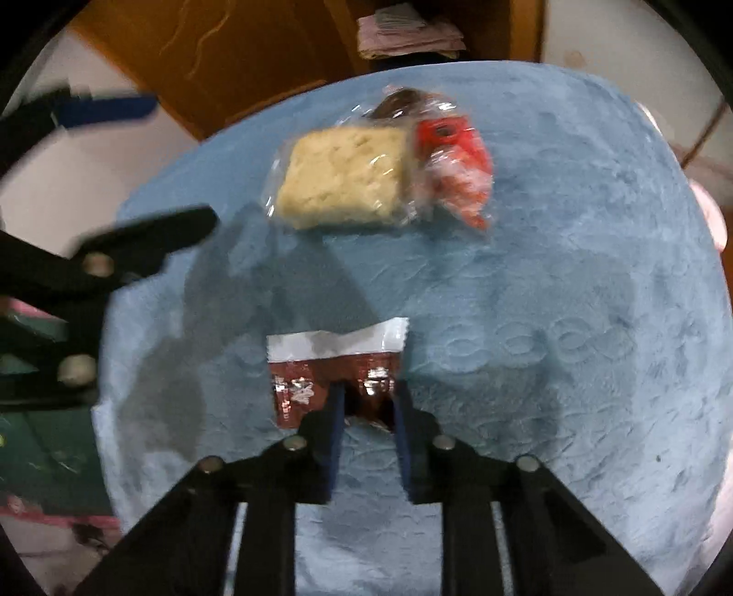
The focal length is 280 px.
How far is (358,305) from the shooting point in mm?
136

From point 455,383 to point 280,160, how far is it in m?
0.183

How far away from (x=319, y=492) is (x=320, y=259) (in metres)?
0.114

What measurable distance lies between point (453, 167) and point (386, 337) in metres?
0.081

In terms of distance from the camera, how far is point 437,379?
12.0 cm

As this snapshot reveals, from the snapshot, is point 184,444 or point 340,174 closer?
point 340,174

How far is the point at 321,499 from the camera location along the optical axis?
0.065 m

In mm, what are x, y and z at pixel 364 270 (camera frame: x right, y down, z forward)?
(-1, -23, 139)

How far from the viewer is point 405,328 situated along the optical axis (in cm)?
12.6

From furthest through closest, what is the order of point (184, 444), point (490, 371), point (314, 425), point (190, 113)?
1. point (190, 113)
2. point (184, 444)
3. point (490, 371)
4. point (314, 425)

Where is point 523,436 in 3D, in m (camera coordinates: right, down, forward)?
(0.071, 0.055, 0.105)

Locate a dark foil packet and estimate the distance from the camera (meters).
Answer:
(399,101), 0.133 meters

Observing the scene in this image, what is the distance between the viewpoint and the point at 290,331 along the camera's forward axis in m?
0.144

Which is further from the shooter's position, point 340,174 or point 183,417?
point 183,417

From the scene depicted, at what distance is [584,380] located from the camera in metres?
0.101

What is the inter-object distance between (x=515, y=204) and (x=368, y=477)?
15.7 centimetres

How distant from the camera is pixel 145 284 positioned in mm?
192

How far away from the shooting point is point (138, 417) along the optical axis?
170 millimetres

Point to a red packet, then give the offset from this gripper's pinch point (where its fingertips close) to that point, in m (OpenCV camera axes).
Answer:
(458, 170), offset (0.037, -0.097, -0.028)
